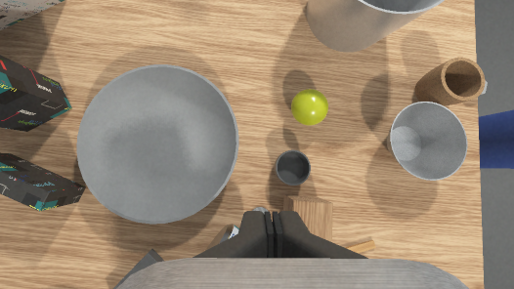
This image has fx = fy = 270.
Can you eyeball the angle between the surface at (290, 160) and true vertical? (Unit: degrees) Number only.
90
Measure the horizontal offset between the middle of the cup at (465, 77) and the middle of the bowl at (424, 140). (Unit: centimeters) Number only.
7.9
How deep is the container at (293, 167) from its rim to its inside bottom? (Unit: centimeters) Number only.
2.2
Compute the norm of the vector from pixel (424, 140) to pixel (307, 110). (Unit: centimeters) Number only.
16.0
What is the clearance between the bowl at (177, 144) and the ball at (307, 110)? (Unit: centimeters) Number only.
6.8
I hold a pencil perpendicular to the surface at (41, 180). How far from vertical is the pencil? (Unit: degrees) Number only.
90
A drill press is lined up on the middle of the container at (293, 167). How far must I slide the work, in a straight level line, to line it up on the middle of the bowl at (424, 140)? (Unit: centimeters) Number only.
14.9
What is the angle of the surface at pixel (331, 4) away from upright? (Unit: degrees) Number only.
7
